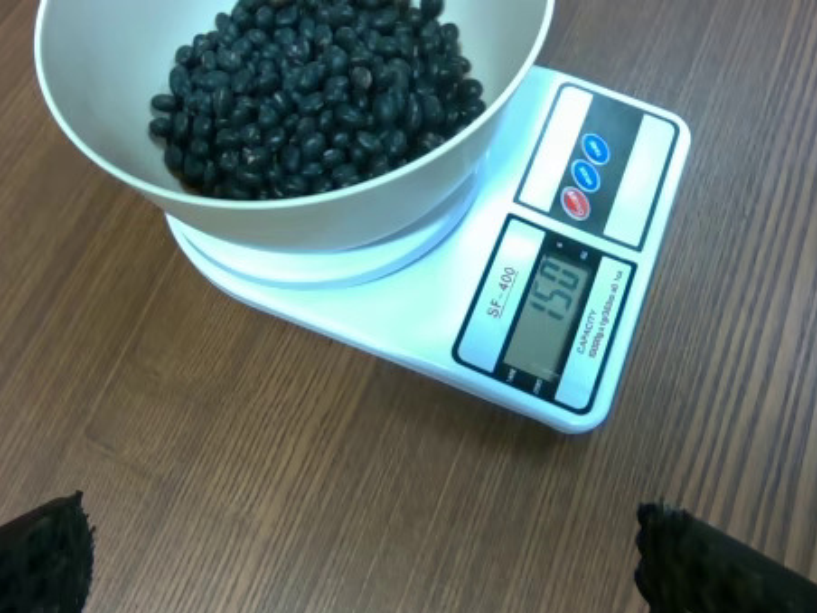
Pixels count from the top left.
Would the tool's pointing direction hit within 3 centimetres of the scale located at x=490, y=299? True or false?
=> False
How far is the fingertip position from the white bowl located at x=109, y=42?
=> The fingertips are 20.9 centimetres from the white bowl located at x=109, y=42.
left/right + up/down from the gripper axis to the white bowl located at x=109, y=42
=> To line the gripper up with the white bowl located at x=109, y=42 in its own frame, it should move 9.9 centimetres left and 7.2 centimetres up.
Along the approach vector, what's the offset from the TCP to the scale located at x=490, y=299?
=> Around 14.1 centimetres forward.
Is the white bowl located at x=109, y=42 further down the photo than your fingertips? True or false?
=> False.
